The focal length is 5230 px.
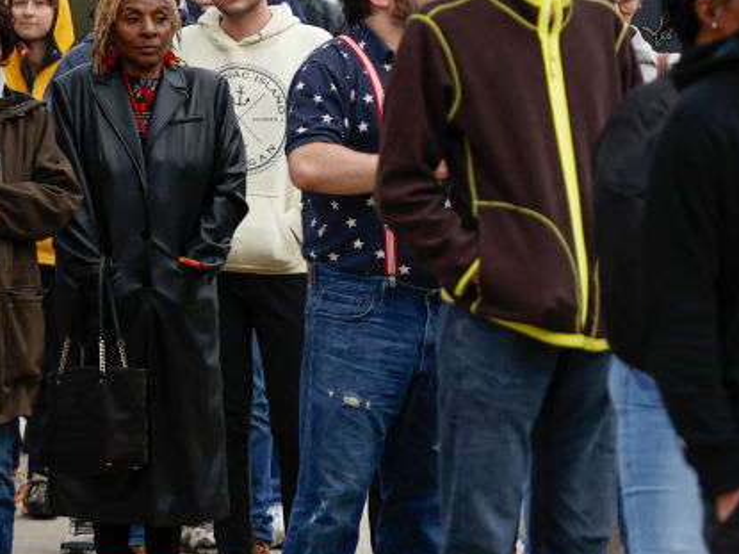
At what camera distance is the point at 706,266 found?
28.3 feet

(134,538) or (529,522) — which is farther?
(134,538)

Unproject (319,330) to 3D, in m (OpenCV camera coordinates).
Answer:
(-0.13, 0.14, 13.32)

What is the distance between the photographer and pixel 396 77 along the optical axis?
35.6 feet

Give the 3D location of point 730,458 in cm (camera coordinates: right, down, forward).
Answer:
(59, 29, 854)

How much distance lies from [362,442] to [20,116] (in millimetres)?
2087

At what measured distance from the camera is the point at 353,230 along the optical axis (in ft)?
43.2

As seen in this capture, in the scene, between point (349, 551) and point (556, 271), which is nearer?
point (556, 271)

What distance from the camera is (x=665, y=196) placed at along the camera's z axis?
8.65 metres

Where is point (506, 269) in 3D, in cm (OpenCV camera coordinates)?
(27, -1, 1052)

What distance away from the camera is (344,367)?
1312 centimetres

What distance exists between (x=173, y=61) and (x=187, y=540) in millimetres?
3306

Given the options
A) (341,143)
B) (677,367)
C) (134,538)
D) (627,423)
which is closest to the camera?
(677,367)

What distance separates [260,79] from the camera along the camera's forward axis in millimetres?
15981

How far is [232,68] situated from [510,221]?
5.47 m

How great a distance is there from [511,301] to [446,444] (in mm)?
479

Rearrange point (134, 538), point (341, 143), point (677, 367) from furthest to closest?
point (134, 538) → point (341, 143) → point (677, 367)

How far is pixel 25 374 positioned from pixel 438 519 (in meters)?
1.26

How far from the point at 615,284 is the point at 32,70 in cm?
898

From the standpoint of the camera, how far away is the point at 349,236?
13.2 meters

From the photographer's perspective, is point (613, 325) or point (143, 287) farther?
point (143, 287)

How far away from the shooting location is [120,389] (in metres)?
14.6

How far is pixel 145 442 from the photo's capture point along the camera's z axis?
48.0ft
